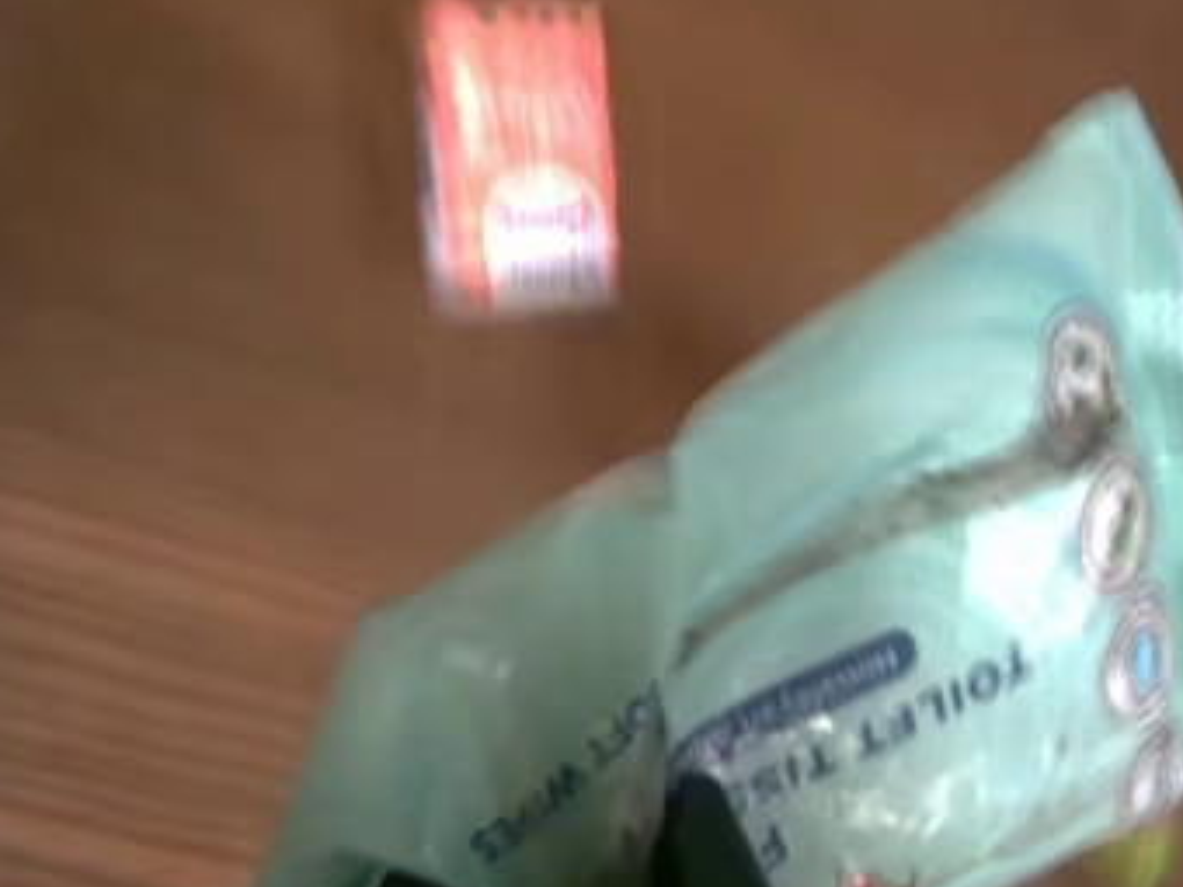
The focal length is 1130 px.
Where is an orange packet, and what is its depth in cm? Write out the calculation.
Location: (516, 109)
Endpoints: (424, 154), (612, 149)
Span in the image = √((612 − 424)² + (154 − 149)²) = 188 px
True span ≈ 5.5 cm
Depth = focal length × true span ÷ span in the image = 1130 × 5.5 ÷ 188 = 33.1 cm
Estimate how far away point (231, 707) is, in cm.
31.7
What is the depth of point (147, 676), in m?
0.31
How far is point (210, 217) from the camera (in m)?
0.31
